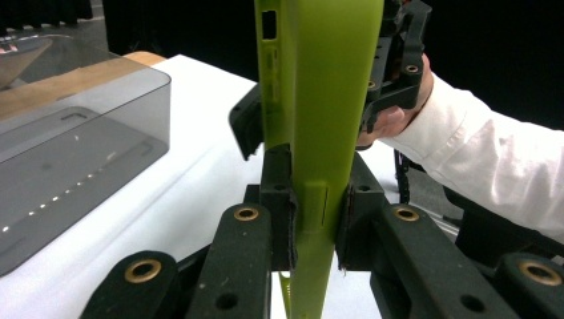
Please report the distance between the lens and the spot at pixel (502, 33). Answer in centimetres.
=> 70.7
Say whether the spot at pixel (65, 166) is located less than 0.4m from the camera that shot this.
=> Yes
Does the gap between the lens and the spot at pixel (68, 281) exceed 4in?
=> Yes
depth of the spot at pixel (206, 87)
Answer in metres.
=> 0.547
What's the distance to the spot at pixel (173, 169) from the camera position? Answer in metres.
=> 0.355
